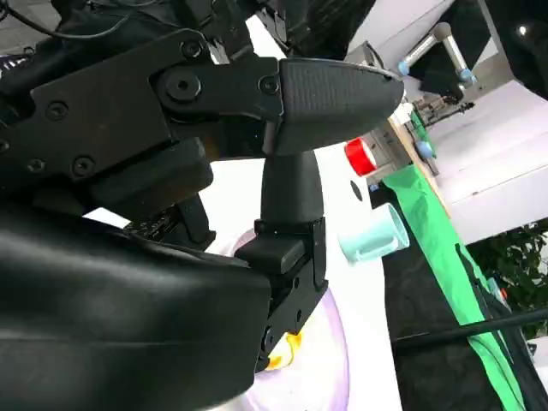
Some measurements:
The range from the camera to the spot at pixel (300, 180) is 114 mm.
The estimated distance from the spot at pixel (293, 193) to the spot at pixel (300, 180) is 5 mm.
The camera depth at the spot at pixel (293, 193) is 114 mm.
The photo places the spot at pixel (298, 190) at a depth of 114 mm.
